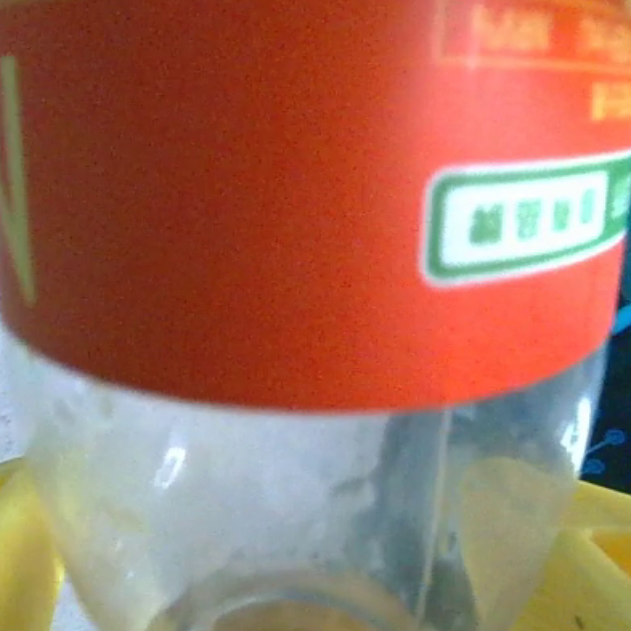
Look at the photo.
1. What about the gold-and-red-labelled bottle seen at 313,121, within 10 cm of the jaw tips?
Yes.
